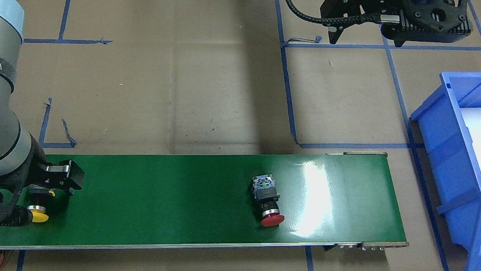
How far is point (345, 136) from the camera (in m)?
0.883
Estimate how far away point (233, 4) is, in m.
1.036
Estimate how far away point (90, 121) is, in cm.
87.2
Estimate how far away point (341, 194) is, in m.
0.753
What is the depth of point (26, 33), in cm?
96.4
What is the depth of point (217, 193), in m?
0.746
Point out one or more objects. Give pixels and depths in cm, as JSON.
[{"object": "red black wire pair", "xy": [3, 254], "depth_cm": 73.3}]
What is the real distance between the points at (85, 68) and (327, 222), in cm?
56.6
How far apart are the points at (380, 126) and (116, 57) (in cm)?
57.1
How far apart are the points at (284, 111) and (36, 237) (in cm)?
51.0
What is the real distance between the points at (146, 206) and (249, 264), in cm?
20.3
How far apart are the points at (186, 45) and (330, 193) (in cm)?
43.3
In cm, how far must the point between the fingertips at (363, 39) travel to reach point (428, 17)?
18.2
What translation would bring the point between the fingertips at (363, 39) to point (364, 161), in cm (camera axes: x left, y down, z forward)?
-6.2, 20.1, 17.0
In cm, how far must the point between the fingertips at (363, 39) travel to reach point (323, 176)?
27.4
